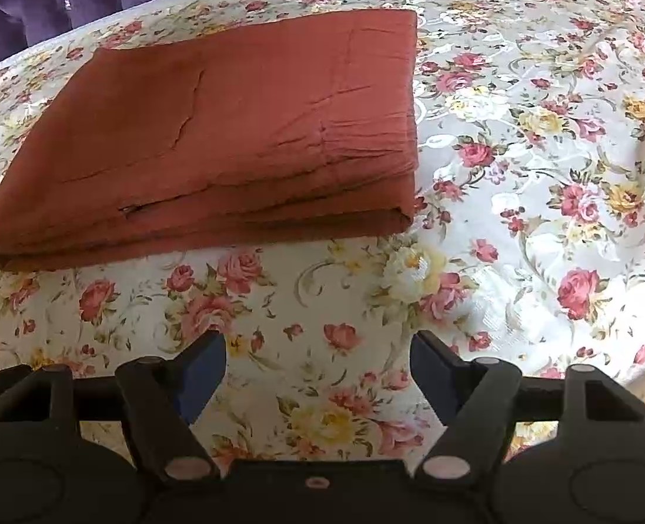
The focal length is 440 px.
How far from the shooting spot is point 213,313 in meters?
0.214

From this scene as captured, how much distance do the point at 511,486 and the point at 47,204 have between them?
27.2 centimetres

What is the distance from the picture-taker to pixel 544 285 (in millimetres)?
196

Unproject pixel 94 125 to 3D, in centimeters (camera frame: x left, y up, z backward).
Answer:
(17.2, 10.1, -28.8)

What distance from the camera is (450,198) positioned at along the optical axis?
22.6 cm

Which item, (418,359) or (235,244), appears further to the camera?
(235,244)

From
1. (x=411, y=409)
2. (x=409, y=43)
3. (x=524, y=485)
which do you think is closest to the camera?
(x=524, y=485)

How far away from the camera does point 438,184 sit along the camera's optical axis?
23.2 centimetres

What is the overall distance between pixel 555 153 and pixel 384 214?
0.120 metres

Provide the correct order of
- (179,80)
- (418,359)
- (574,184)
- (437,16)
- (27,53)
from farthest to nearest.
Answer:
(27,53)
(437,16)
(179,80)
(574,184)
(418,359)

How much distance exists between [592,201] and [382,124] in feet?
0.421

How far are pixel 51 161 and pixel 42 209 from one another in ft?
0.183

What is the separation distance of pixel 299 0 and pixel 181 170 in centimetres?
30.4

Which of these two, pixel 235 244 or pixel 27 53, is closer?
pixel 235 244

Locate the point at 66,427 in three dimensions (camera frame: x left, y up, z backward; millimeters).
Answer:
(43, -28, -61)

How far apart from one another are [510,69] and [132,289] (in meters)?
0.298

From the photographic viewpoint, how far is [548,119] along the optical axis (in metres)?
0.252

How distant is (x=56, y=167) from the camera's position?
0.257 metres

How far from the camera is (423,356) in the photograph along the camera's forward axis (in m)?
0.121

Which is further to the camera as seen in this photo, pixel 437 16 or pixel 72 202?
pixel 437 16

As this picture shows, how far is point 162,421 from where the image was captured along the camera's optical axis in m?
0.070

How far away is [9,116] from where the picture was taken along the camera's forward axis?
0.364 m

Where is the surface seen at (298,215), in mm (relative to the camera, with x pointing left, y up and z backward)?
(12, 23, -221)
